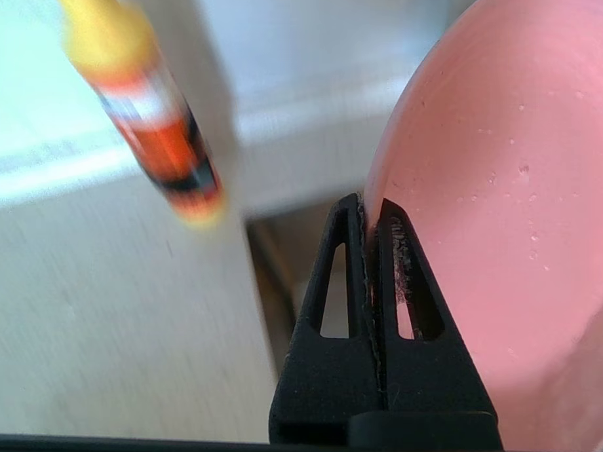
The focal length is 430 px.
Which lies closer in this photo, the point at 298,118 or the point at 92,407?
the point at 92,407

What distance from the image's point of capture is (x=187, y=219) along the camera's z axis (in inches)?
17.56

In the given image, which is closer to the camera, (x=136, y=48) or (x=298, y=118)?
(x=136, y=48)

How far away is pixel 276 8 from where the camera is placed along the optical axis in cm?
41.6

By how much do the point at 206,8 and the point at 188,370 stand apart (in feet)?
1.06

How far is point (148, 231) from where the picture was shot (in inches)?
17.52

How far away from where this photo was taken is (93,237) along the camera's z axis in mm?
449

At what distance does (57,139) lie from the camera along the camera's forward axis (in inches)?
18.50

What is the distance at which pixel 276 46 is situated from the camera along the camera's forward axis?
0.44m

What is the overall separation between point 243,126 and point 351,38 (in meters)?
0.15

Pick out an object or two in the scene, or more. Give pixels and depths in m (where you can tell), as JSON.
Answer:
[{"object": "pink plate", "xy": [548, 204]}, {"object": "yellow-capped detergent bottle", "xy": [145, 111], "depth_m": 0.322}]

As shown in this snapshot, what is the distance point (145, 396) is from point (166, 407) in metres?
0.02

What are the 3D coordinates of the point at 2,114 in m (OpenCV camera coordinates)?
(-0.302, -0.113, 0.446)

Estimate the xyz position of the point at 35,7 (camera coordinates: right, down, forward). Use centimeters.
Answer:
(-22.7, -18.7, 37.5)

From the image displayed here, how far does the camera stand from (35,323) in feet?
1.33

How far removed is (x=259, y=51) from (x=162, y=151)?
16.4 centimetres

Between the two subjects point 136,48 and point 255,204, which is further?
point 255,204

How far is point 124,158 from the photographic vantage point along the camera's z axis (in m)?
0.49
